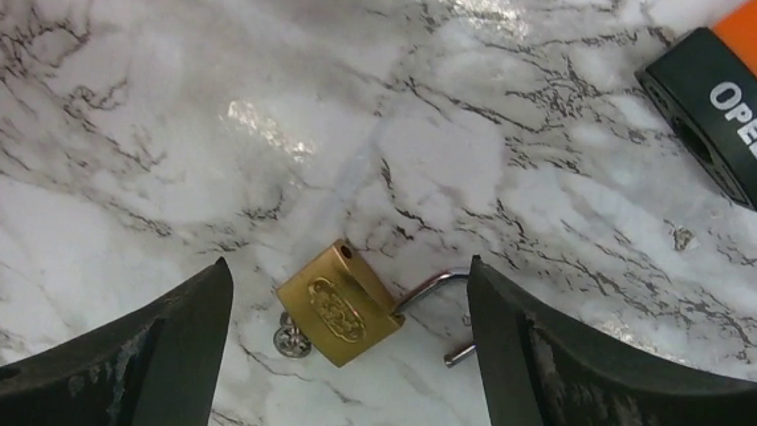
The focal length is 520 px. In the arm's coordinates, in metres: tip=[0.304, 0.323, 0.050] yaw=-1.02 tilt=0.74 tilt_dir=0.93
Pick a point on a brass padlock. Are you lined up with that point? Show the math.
Brass padlock: pixel (337, 304)
Where the gripper would land, going straight down: (384, 246)
Error right in the image ≈ -0.013 m
Error up in the image ≈ -0.018 m
Image right, in the arm's axes = (cos(yaw), sin(yaw)) = (cos(-1.02), sin(-1.02)) = (0.523, -0.852)
Image up, in the arm's axes = (-sin(yaw), cos(yaw)) = (0.852, 0.523)
Move = error right × image right + error up × image up = -0.013 × (0.523, -0.852) + (-0.018) × (0.852, 0.523) = (-0.022, 0.002) m
New position = tip + move = (0.304, 0.323) + (-0.022, 0.002) = (0.282, 0.325) m
Distance to move = √((-0.022)² + 0.002²) = 0.022 m
Lined up (within 0.02 m)? 0.022 ≥ 0.02, so no
